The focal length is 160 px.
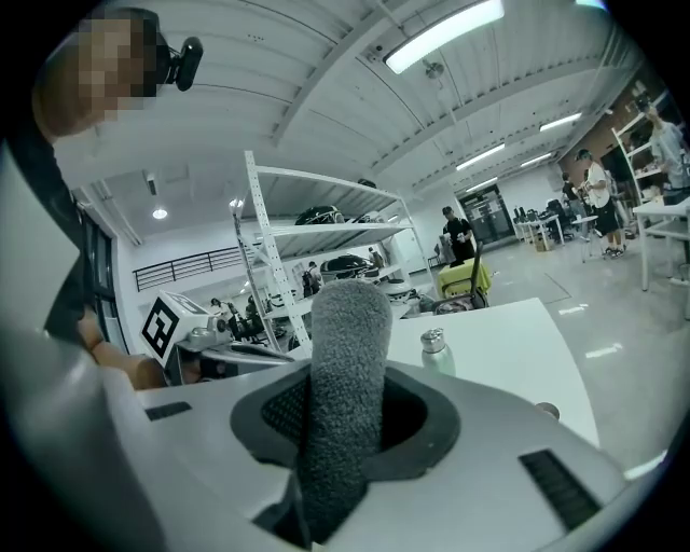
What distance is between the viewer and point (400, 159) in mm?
2446

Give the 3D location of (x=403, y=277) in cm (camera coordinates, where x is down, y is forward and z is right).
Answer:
(-1.4, 247.5, 86.7)

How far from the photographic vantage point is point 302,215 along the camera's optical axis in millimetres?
1119

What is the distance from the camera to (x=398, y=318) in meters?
1.319

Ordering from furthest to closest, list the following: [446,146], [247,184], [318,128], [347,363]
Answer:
[446,146] > [318,128] > [247,184] > [347,363]

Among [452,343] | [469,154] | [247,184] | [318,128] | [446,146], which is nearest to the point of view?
[452,343]

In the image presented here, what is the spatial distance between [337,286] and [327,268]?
1.311 metres

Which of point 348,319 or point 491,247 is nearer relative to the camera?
point 348,319

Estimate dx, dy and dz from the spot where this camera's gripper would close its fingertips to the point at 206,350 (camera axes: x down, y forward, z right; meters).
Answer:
(0.025, 0.028, -0.146)

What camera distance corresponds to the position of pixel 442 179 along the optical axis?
3703 millimetres

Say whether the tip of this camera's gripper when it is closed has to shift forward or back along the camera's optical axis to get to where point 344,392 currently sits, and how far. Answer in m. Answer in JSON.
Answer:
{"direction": "back", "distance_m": 0.043}

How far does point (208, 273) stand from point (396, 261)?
6573 mm

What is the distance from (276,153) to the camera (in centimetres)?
164.3

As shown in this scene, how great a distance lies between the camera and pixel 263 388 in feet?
0.186

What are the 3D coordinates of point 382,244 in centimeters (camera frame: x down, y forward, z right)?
(-54.2, 251.0, 53.5)

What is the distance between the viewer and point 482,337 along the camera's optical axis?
416 mm

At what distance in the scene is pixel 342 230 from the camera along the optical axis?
1.127m

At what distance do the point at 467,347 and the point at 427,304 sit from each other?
2.123 m

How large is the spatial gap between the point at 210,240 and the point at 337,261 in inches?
226.02

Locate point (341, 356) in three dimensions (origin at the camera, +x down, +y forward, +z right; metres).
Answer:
(0.035, 0.069, -0.003)

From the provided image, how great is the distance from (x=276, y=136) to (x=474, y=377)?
239.2 cm

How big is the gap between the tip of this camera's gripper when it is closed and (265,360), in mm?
101

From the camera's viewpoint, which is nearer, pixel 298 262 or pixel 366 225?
pixel 366 225

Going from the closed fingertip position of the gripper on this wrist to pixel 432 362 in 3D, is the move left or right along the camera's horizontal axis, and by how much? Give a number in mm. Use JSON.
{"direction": "right", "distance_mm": 198}

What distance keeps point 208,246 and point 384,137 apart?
6217 mm

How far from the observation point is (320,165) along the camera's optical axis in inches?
86.87

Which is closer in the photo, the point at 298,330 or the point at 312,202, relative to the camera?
the point at 298,330
